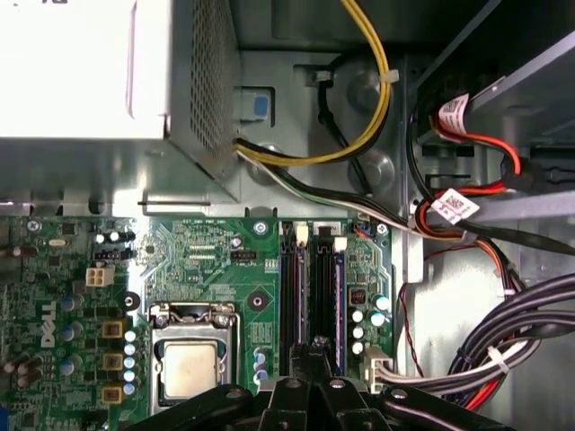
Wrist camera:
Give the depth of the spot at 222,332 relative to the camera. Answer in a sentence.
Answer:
That's 204 mm.
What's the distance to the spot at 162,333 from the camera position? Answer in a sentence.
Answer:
The camera is 202 mm from the spot at 162,333.
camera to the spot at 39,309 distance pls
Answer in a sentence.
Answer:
It's 206 mm away.
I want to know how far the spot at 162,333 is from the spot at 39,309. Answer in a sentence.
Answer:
It's about 75 mm.
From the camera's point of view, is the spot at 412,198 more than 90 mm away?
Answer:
yes
